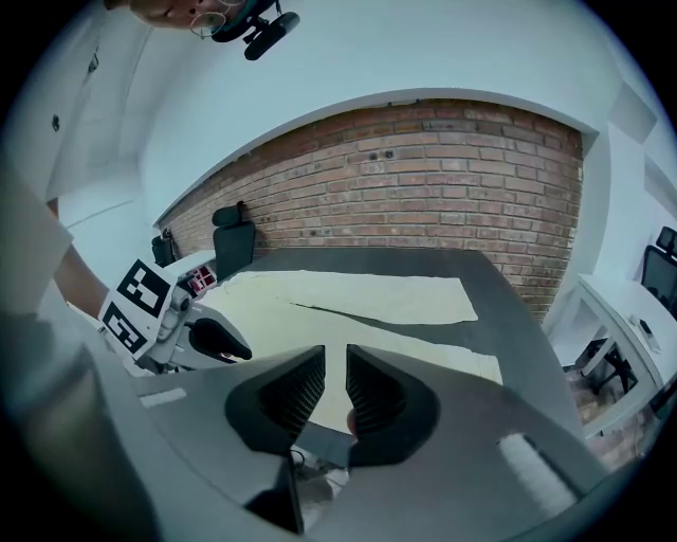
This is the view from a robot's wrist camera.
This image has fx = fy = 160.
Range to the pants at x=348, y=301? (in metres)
~0.442 metres

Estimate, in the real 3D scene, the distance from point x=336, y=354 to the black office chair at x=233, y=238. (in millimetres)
~1120 millimetres

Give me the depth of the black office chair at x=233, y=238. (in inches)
~40.6 inches

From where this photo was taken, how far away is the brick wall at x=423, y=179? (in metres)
~0.594 metres

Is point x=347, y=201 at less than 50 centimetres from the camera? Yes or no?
no

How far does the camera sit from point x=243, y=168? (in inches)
~36.0 inches

